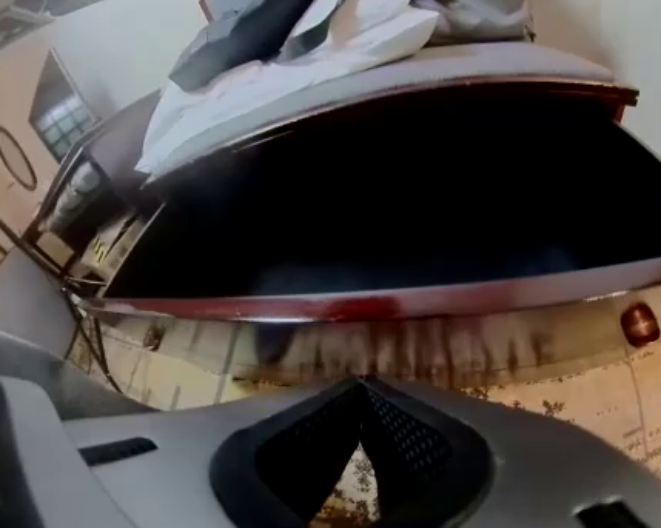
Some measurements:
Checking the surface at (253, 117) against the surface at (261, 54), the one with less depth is the surface at (253, 117).
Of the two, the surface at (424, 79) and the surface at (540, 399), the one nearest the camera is the surface at (424, 79).
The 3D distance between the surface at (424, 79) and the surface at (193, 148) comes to 40.9 centimeters.
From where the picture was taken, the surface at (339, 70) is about 30.8 centimeters away.
